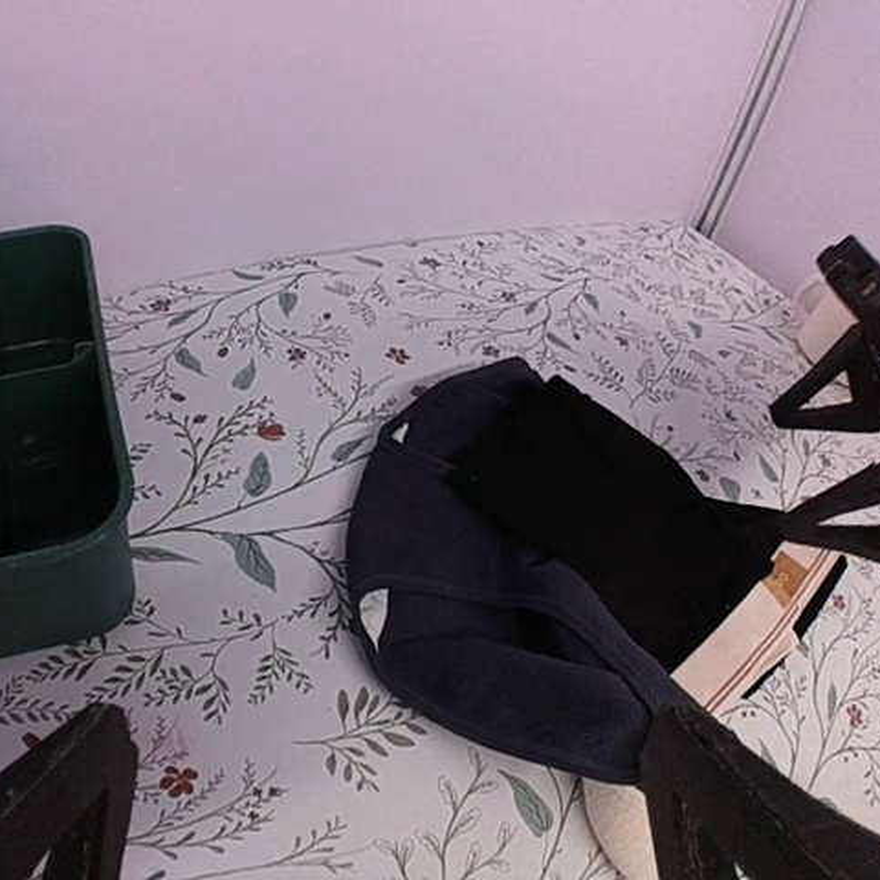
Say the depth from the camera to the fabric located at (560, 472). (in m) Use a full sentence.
The photo places the fabric located at (560, 472) at a depth of 0.334 m.
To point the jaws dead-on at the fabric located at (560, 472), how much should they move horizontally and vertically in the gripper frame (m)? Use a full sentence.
Aligning the claw with the fabric located at (560, 472) in the gripper frame takes 0.093 m to the right and 0.076 m down.
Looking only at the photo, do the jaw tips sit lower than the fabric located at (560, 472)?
Yes.
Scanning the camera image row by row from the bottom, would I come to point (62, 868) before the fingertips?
Yes.
